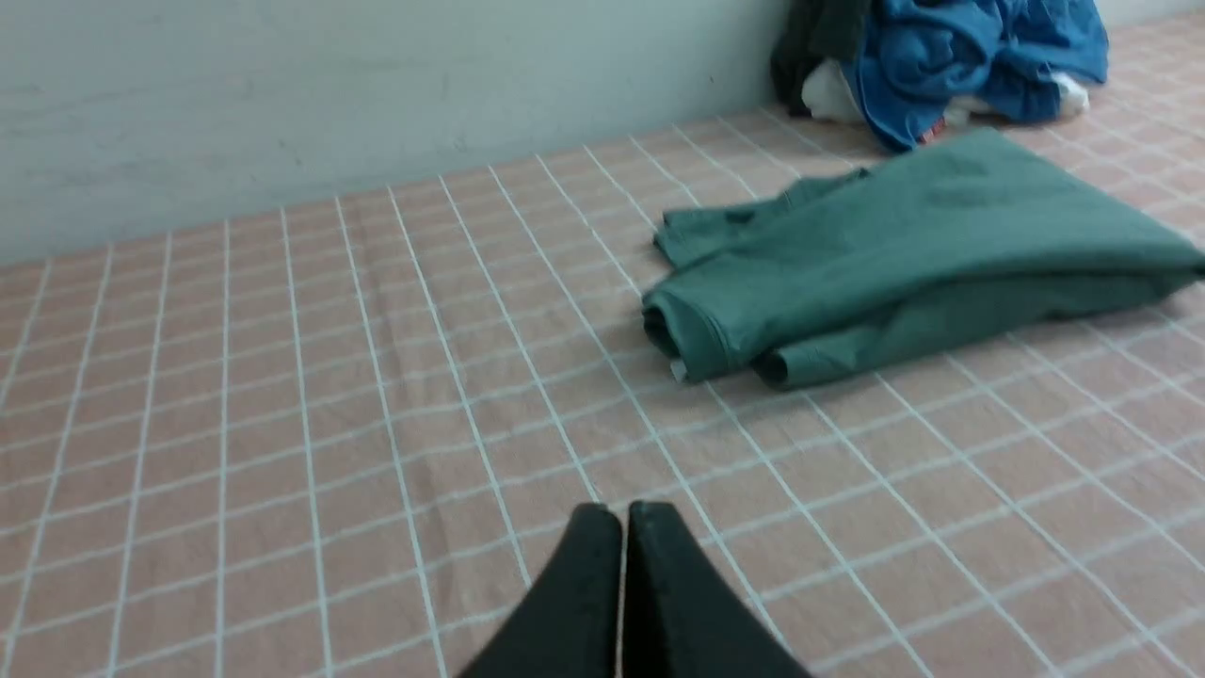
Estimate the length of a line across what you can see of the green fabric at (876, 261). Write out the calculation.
Physical span ≈ 33.1 cm
Opposite edges: (644, 318), (1121, 203)
Span in pixels = √((1121 − 644)² + (318 − 203)²) = 491 px
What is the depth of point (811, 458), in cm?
45.8
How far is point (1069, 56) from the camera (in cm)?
77.3
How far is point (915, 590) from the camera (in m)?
0.385
